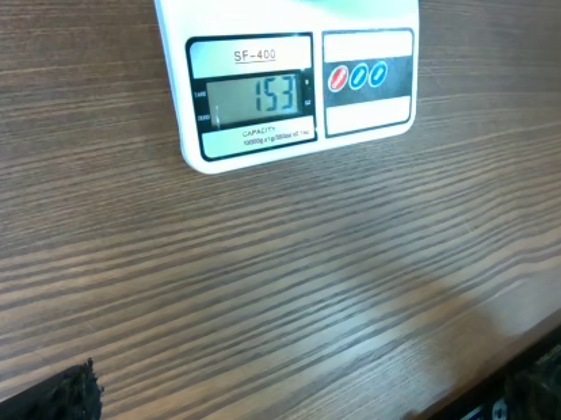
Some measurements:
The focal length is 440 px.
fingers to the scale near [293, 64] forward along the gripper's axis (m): 0.164
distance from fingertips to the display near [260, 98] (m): 0.159
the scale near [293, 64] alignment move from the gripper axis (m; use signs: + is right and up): -0.010, 0.053
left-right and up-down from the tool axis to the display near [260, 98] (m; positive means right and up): -0.026, 0.038
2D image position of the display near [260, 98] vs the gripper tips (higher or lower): higher
